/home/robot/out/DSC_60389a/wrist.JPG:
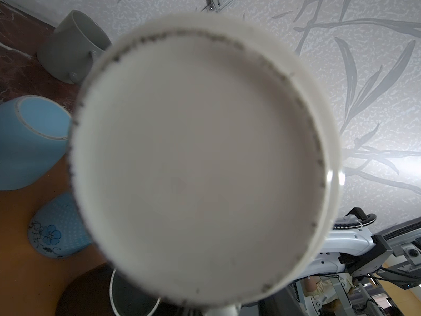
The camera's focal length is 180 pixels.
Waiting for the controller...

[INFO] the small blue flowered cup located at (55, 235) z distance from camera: 219 millimeters
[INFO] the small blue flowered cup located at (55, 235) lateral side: left
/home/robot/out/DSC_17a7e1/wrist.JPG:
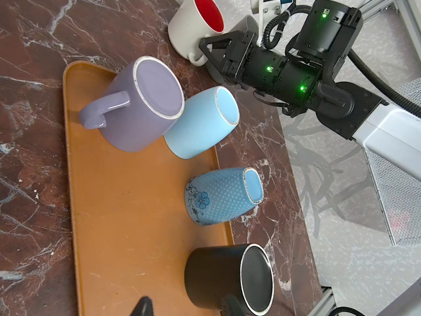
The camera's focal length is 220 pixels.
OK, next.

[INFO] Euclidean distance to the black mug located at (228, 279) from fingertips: 196 millimeters
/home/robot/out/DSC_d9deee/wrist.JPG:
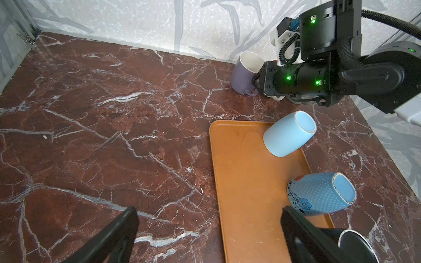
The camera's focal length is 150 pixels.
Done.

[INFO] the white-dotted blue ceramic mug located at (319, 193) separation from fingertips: 296 millimeters
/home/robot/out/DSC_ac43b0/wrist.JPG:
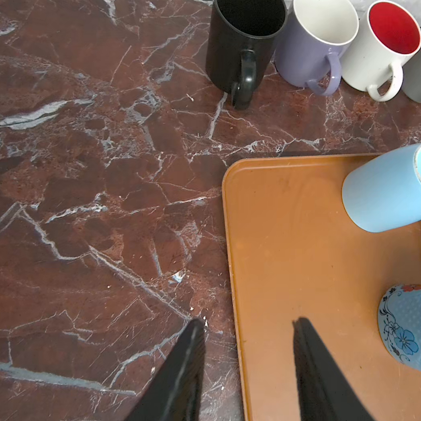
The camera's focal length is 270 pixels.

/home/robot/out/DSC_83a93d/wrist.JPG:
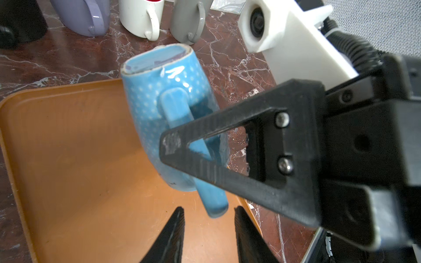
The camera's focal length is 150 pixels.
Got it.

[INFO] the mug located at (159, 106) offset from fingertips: left: 31 millimeters; up: 59 millimeters; forward: 29 millimeters
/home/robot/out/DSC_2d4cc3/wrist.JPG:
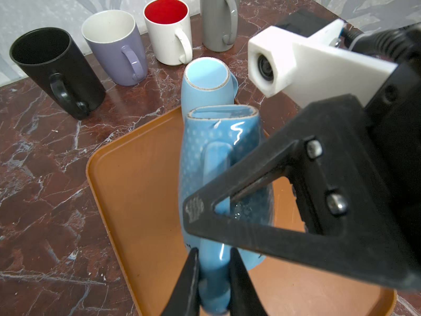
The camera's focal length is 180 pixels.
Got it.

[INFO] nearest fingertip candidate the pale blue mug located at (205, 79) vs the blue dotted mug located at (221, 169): the blue dotted mug
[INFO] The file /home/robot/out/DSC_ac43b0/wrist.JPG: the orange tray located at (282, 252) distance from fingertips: 222 millimeters
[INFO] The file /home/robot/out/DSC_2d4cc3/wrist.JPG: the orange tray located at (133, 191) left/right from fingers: left: 119 millimeters
